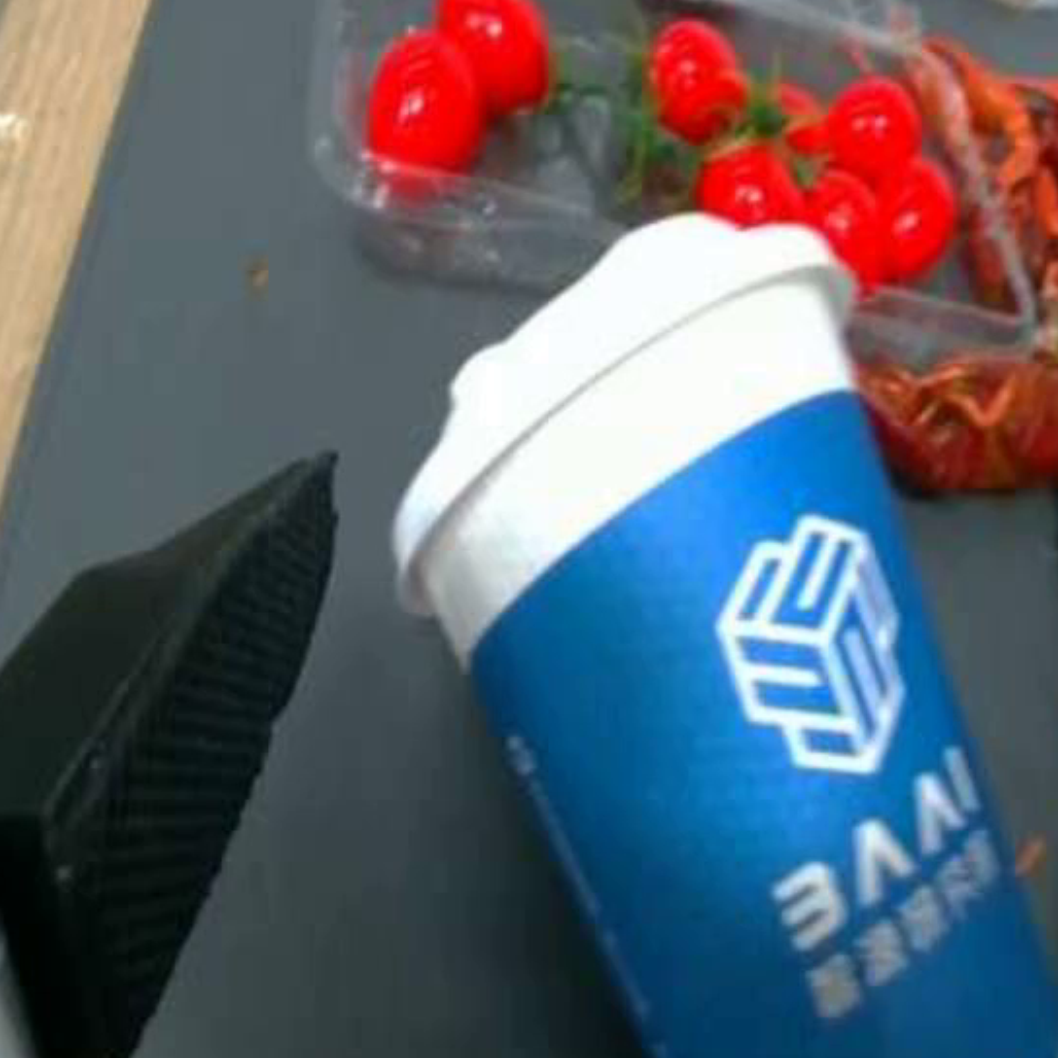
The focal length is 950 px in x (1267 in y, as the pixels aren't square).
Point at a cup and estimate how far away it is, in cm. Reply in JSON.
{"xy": [652, 545], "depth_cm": 13.5}
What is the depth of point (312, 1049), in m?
0.156
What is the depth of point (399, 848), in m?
0.176
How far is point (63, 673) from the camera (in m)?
0.084
